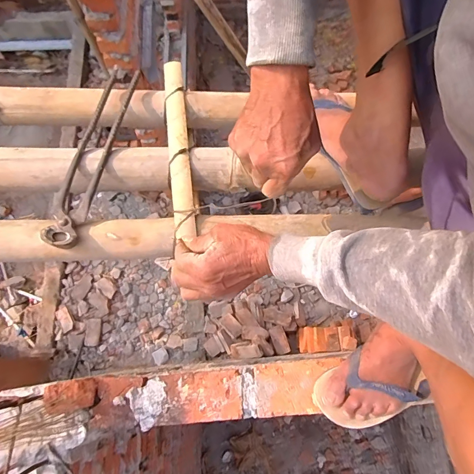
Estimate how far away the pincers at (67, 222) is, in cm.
52.9
